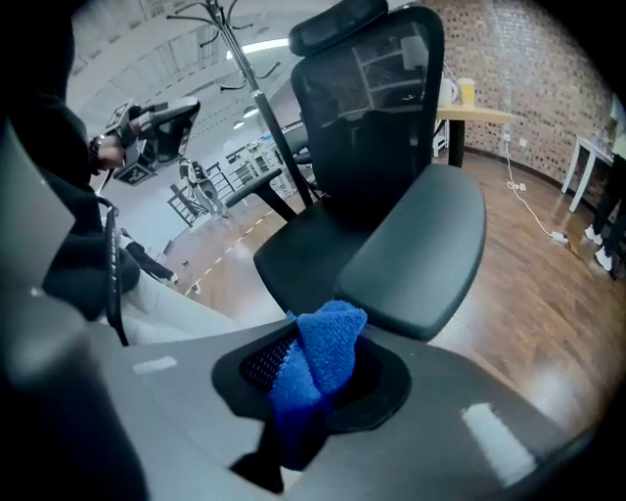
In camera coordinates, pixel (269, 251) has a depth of 554mm.
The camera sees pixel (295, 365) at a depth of 79mm.
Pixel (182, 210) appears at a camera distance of 2915mm.
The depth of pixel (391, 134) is 297mm.
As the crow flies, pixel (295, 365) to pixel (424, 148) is 448mm.
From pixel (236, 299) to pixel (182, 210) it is 3588mm.
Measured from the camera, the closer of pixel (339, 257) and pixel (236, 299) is pixel (339, 257).
